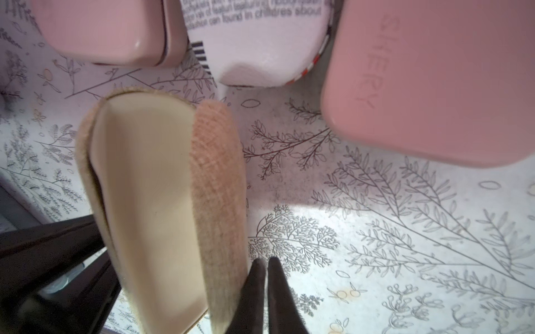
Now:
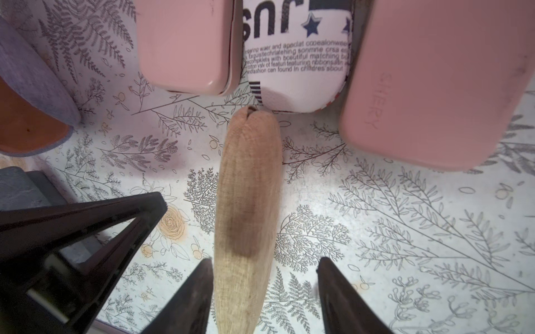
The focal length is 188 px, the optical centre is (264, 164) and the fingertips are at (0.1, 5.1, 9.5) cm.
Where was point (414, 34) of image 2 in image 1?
out of view
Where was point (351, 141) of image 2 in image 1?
[336, 128]
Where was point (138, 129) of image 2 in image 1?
[77, 117]
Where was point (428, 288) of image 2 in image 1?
[429, 296]
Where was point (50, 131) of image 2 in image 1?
out of view
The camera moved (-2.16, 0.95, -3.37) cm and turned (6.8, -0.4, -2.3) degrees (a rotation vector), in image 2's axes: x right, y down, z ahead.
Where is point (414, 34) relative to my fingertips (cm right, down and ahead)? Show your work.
Same point in image 1: out of view, so can't triangulate
Estimated depth ~ 9.5 cm
Right of the camera ~ 7.6 cm
Down from the camera ~ -6.2 cm
From the fingertips = (right, down, depth) - fingertips = (7.6, -6.2, 9.5) - (0.1, 5.1, 9.5) = (7.5, -11.3, 0.0) cm
Would the fingertips close on that exact spot? no
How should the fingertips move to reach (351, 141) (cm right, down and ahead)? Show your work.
Same point in image 1: (336, 128)
Lens distortion: small
Without the rotation = (336, 128) rotated by (-6.8, 0.4, 2.3) degrees = (337, 154)
Parallax in x = 337 - 351 = -14 px
Pixels from centre = 337 - 264 = 73 px
Depth = (focal length * move right - pixels from centre * move ahead) / parallax = (188 * (-2.16) - 73 * (-3.37)) / (-14) = (-406.08 - (-246.01)) / (-14) = -160.07 / (-14) = 11.4 cm
Right of the camera = (x - centre x) * depth / focal length = (351 - 264) * 11.4 / 188 = 5.3 cm
Down from the camera = (y - centre y) * depth / focal length = (141 - 164) * 11.4 / 188 = -1.4 cm
From the fingertips = (right, down, depth) - fingertips = (5.3, -1.4, 11.4) - (0.1, 5.1, 9.5) = (5.2, -6.5, 1.9) cm
Would the fingertips close on that exact spot? no
